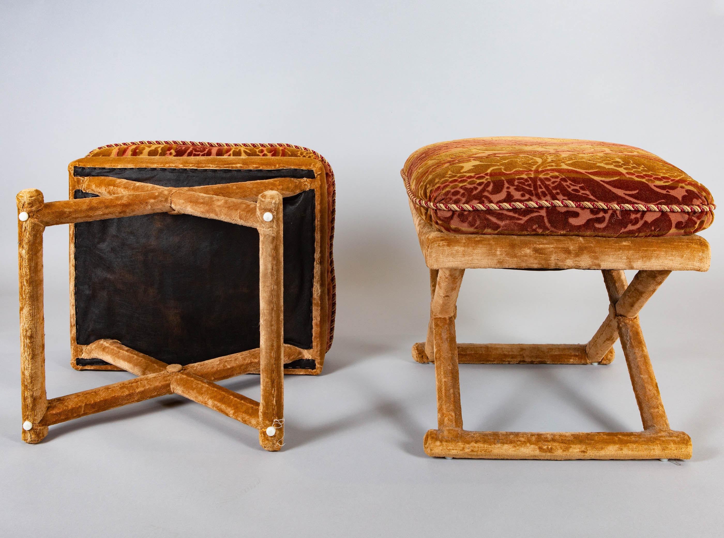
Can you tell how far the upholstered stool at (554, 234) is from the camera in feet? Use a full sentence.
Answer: Along the camera's viewing axis, the upholstered stool at (554, 234) is 5.2 feet out.
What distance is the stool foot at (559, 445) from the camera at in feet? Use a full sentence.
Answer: Looking through the camera, the stool foot at (559, 445) is about 5.4 feet away.
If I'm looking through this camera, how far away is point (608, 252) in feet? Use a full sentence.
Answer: The z-distance from the camera to point (608, 252) is 5.1 feet.
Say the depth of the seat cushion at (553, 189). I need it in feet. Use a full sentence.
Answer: The camera is separated from the seat cushion at (553, 189) by 5.1 feet.
